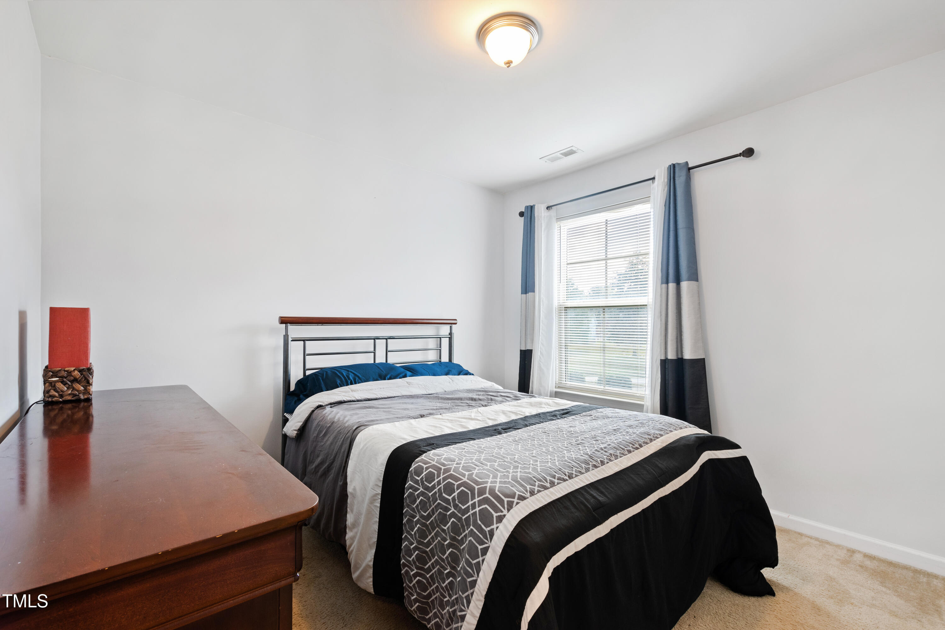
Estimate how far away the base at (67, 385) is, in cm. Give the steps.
Edge pixels: (43, 383), (92, 383)
True size ≈ 18.5 cm
Apparent size = 92 − 43 = 49 px
Focal length ≈ 390 px
Distance = focal length × true size / apparent size = 390 × 18.5 / 49 = 147.2 cm
